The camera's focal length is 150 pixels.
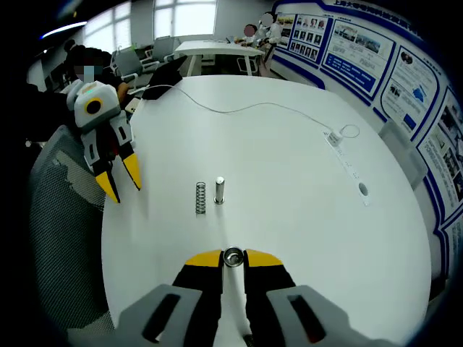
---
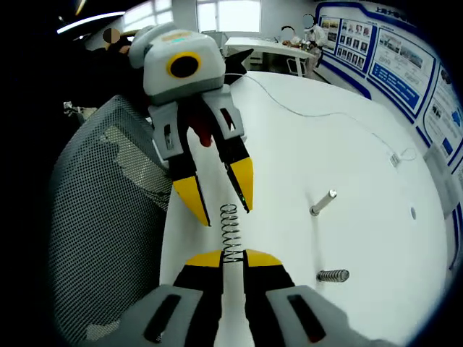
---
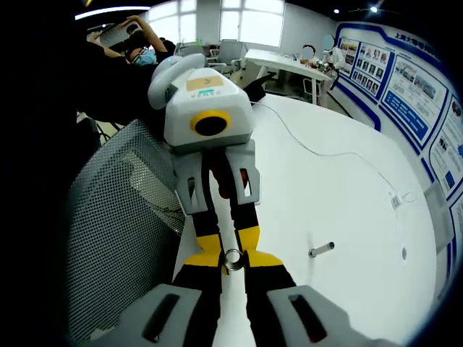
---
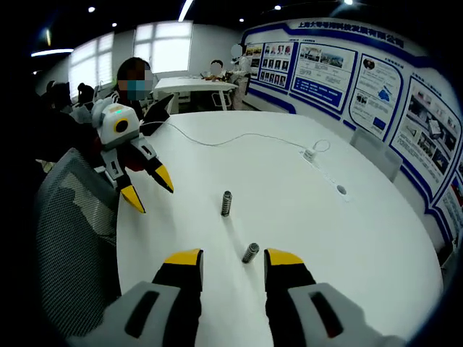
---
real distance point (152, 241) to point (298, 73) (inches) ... 118.5
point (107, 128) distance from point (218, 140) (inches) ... 15.1
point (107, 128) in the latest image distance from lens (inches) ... 6.3
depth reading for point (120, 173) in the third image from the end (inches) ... 6.8
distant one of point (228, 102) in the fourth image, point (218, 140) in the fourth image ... point (228, 102) in the fourth image
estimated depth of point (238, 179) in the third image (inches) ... 5.6
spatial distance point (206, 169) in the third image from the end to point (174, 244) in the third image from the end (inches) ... 5.1
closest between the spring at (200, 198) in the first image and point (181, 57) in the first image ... spring at (200, 198) in the first image
